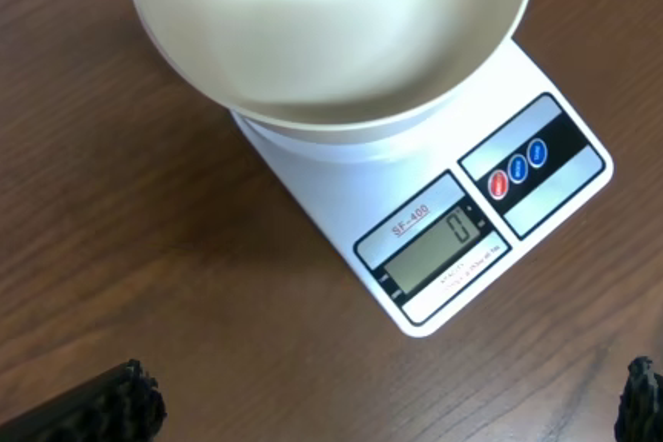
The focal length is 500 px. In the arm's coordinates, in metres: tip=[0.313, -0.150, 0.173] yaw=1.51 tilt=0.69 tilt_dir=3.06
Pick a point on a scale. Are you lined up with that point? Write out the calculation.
Scale: pixel (432, 201)
Spot straight below the gripper: (385, 361)
Offset right in the image ~ 0.023 m
Offset up in the image ~ 0.083 m
Image right, in the arm's axes = (cos(yaw), sin(yaw)) = (cos(1.51), sin(1.51)) = (0.061, 0.998)
Image up, in the arm's axes = (-sin(yaw), cos(yaw)) = (-0.998, 0.061)
Move = offset right * image right + offset up * image up = 0.023 * (0.061, 0.998) + 0.083 * (-0.998, 0.061) = (-0.081, 0.028) m
Target = tip + move = (0.313, -0.150) + (-0.081, 0.028) = (0.232, -0.122) m
Distance to move = sqrt((-0.081)**2 + 0.028**2) = 0.086 m
Lined up (within 0.02 m)? 0.086 >= 0.02, so no
